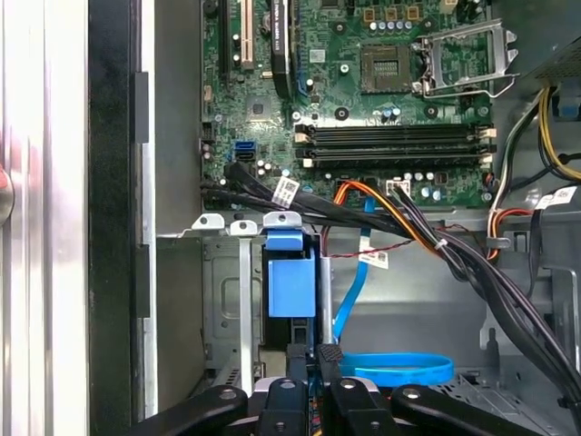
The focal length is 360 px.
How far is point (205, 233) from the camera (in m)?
0.176
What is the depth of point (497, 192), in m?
0.288
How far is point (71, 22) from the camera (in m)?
0.336
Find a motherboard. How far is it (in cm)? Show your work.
Location: (363, 91)
Opposite edges: (203, 103), (490, 103)
Apparent size = 490 − 203 = 287 px
Real size ≈ 24.1 cm
Distance = focal length × real size / apparent size = 360 × 24.1 / 287 = 30.2 cm
